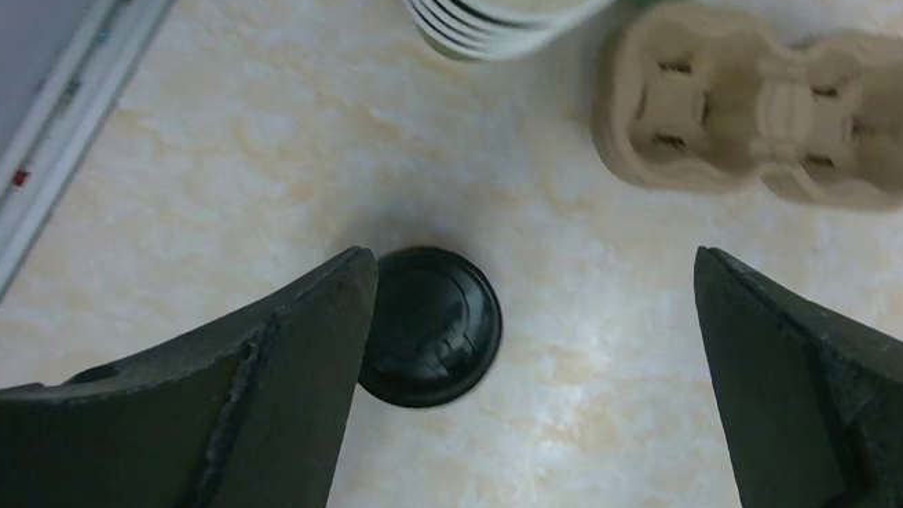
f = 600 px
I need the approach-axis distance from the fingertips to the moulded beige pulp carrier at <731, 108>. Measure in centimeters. About 18.7 cm.
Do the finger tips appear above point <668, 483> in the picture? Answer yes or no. Yes.
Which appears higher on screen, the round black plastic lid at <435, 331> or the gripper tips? The gripper tips.
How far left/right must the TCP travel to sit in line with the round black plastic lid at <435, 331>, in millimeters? Left: 58 mm.
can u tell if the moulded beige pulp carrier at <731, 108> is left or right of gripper Right.
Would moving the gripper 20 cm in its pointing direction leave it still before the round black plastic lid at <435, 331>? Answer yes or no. No.
